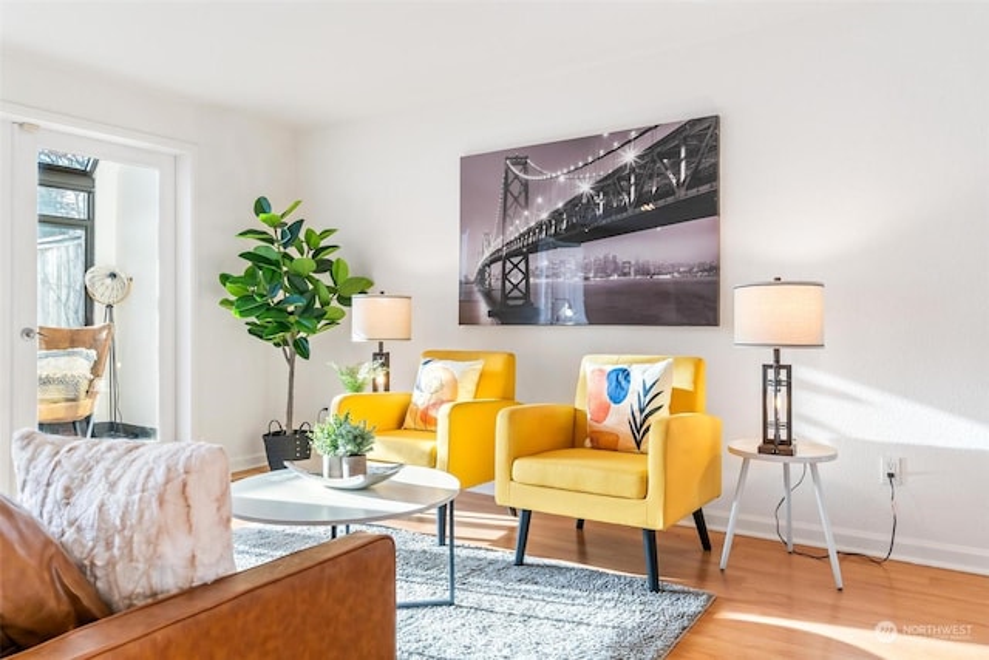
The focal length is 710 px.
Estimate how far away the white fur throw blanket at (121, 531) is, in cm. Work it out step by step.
Opposite edges: (8, 496), (230, 496)
True span: about 32.8 cm
Span in pixels = 230 - 8 = 222 px
Depth = focal length * true span / span in pixels = 710 * 32.8 / 222 = 104.9 cm
